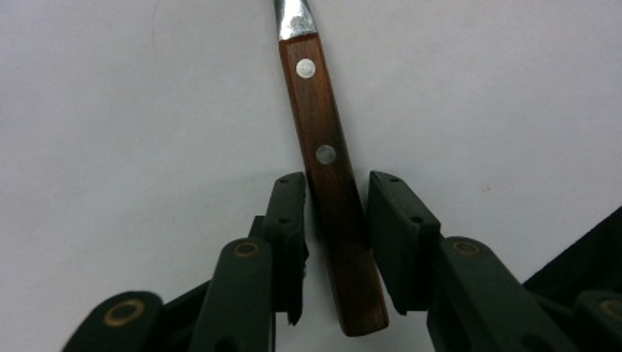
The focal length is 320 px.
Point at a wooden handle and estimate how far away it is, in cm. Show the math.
Location: (357, 291)
Edge pixels: (298, 37), (367, 333)
Span in pixels = sqrt((367 - 298)**2 + (333 - 37)**2) = 304 px
Real span ~ 9.7 cm
Depth = focal length * real span / span in pixels = 320 * 9.7 / 304 = 10.2 cm
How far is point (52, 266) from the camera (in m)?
0.111
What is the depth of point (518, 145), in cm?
10.7
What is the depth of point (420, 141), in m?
0.107
